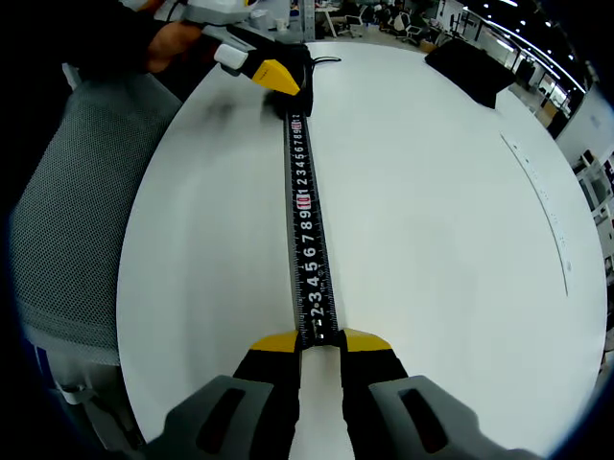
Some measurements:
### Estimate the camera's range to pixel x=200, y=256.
Approximately 14.9 cm

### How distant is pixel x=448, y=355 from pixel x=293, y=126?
Approximately 25.2 cm

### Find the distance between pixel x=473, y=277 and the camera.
Approximately 13.3 cm

